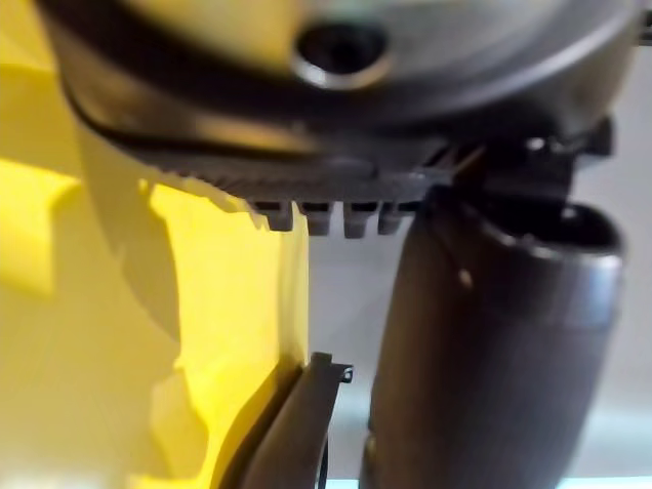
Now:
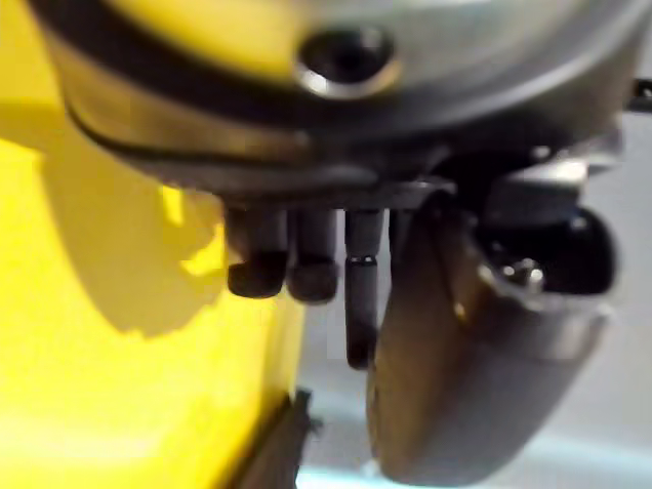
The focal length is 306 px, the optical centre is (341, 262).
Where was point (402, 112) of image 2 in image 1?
moved
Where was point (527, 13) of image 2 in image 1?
moved
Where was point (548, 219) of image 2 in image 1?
moved
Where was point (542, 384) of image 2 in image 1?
moved
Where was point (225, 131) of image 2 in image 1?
moved
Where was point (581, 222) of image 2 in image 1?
moved
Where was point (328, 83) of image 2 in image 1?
moved
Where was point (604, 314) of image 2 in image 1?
moved
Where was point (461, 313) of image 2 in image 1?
on the gripper
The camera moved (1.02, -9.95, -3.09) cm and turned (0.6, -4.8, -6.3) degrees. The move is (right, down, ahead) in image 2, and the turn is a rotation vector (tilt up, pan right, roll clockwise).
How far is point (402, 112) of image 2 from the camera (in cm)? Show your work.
In image 1: it moved, so can't triangulate
Depth ≈ 4.6 cm
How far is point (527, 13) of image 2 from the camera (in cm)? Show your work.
In image 1: it moved, so can't triangulate
Depth ≈ 4.1 cm
